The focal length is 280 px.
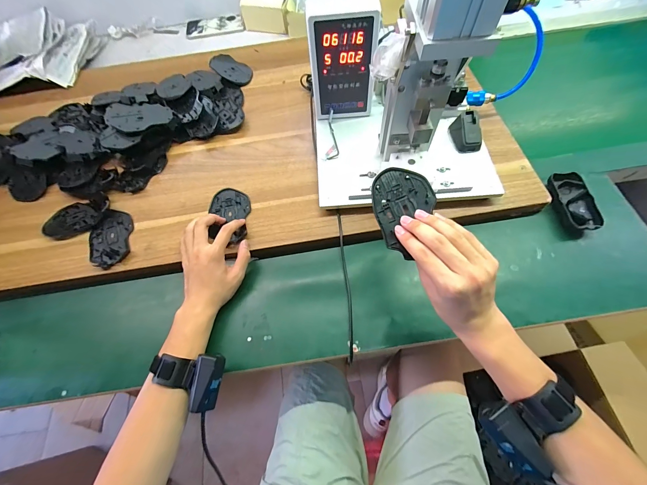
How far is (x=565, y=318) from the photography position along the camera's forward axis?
0.423 m

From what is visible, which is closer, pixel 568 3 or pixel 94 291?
pixel 94 291

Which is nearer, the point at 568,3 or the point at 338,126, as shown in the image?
the point at 338,126

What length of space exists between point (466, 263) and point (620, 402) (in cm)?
86.8

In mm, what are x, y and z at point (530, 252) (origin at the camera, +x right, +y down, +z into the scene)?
(345, 16, 465)

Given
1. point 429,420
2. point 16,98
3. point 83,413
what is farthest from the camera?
point 83,413

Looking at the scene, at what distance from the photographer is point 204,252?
0.425 metres

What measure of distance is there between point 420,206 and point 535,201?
0.276 metres

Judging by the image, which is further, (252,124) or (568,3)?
(568,3)

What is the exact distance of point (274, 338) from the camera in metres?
0.433

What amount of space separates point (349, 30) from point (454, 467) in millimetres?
710

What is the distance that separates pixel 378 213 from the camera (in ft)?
1.136

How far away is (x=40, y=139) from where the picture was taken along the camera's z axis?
0.565 m

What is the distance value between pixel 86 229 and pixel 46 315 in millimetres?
154

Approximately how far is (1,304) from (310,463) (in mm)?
564

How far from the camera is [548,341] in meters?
0.753

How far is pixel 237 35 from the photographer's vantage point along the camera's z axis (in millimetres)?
825

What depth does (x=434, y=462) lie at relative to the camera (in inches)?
18.33

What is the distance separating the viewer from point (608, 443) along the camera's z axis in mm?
270

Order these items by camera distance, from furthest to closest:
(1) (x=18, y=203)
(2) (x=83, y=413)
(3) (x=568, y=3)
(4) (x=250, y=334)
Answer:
(2) (x=83, y=413) > (3) (x=568, y=3) > (1) (x=18, y=203) > (4) (x=250, y=334)

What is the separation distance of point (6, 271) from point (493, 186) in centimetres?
82.0

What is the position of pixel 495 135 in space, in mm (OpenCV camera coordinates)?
(336, -210, 548)

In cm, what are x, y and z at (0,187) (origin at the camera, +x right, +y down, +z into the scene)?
(-64.4, -10.9, 55.7)
